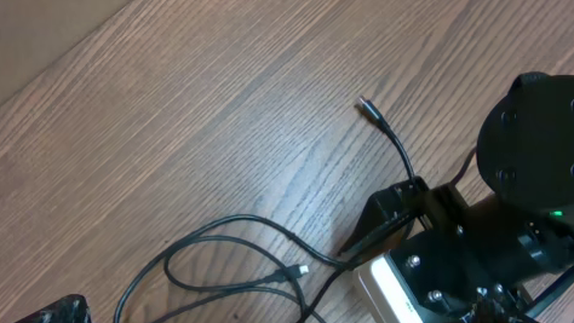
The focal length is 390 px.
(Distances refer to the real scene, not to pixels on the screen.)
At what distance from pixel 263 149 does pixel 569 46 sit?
35.3 cm

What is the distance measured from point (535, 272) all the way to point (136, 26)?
42.6 cm

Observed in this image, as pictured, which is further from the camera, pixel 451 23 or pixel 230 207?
pixel 451 23

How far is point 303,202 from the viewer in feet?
1.265

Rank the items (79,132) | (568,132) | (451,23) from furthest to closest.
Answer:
(451,23) > (79,132) > (568,132)

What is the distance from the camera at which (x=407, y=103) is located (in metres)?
0.413

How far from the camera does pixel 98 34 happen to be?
1.402ft

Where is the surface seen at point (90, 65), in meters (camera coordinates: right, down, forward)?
(-0.208, -0.101, 0.418)

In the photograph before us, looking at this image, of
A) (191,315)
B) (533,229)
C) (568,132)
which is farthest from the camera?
(191,315)

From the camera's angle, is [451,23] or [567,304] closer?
[567,304]

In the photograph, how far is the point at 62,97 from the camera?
0.409 m

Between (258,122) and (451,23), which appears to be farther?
(451,23)

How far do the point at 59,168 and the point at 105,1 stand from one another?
0.592 ft

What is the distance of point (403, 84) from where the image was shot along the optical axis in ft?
1.372

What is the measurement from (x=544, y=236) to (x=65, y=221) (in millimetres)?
393

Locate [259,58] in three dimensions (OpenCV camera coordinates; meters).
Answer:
(-0.029, -0.109, 0.423)

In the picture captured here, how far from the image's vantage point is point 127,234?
1.234ft

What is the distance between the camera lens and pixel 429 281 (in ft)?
0.672

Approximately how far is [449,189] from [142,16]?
1.185 feet

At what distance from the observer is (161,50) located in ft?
1.391

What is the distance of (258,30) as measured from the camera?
0.431 meters

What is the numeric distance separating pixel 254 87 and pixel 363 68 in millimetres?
117

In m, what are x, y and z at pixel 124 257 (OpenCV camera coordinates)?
(-0.155, 0.091, 0.370)
